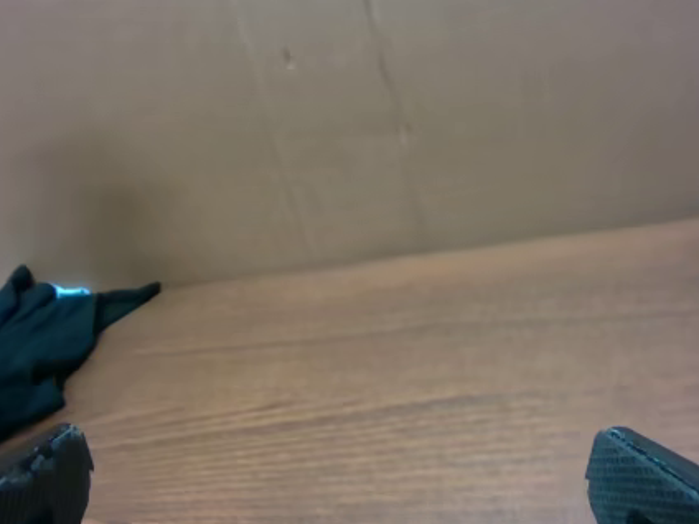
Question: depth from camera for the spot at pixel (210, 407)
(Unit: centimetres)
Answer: The camera is 47 centimetres from the spot at pixel (210, 407).

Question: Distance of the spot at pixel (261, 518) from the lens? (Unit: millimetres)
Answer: 349 millimetres or so.

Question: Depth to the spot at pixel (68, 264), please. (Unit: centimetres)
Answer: I'd estimate 78 centimetres.

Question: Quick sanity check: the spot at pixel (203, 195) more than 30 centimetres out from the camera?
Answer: Yes

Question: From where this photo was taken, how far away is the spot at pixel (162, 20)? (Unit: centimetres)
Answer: I'd say 59 centimetres.

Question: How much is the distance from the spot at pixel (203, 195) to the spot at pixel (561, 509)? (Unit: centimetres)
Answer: 54 centimetres or so.

